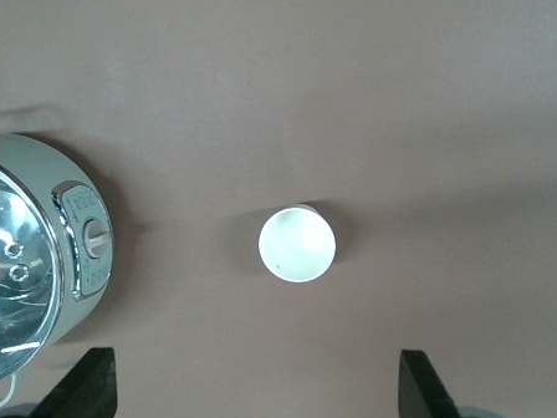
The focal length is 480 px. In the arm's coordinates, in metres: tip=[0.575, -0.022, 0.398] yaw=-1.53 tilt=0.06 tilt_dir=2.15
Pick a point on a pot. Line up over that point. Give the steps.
Pot: at (0, 228)
Spot straight below the gripper: (294, 212)
Error right in the image ≈ -0.308 m
Error up in the image ≈ -0.008 m
Image right, in the arm's axes = (cos(yaw), sin(yaw)) = (cos(-1.53), sin(-1.53)) = (0.041, -0.999)
Image up, in the arm's axes = (-sin(yaw), cos(yaw)) = (0.999, 0.041)
Move = error right * image right + error up * image up = -0.308 * (0.041, -0.999) + (-0.008) * (0.999, 0.041) = (-0.021, 0.307) m
New position = tip + move = (0.575, -0.022) + (-0.021, 0.307) = (0.554, 0.285) m
Length of the move = sqrt((-0.021)^2 + 0.307^2) = 0.308 m
Lined up before the move (within 0.02 m)? 0.308 >= 0.02, so no
